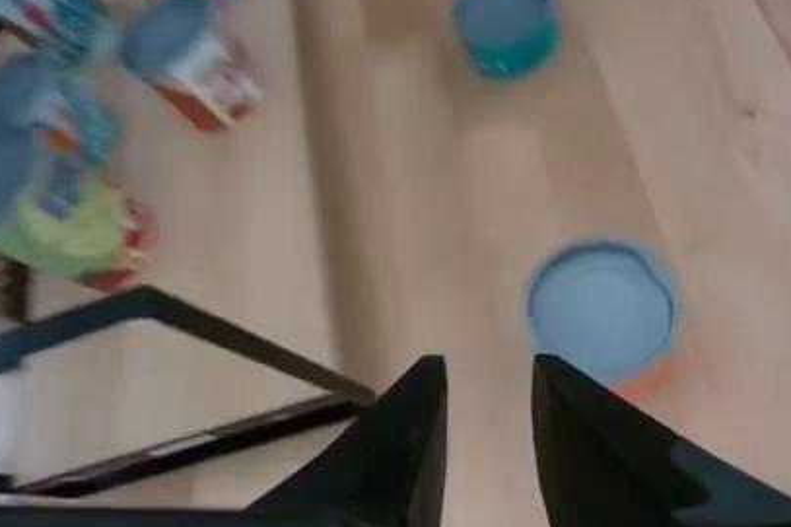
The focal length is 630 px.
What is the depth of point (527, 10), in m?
0.377
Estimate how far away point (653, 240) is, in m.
0.329
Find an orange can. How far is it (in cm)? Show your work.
Position in the image: (601, 310)
Endpoints: (534, 271), (671, 339)
Span in the image = sqrt((671 - 534)^2 + (339 - 271)^2) = 153 px
True span ≈ 6.7 cm
Depth = focal length * true span / span in the image = 630 * 6.7 / 153 = 27.6 cm
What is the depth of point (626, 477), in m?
0.065
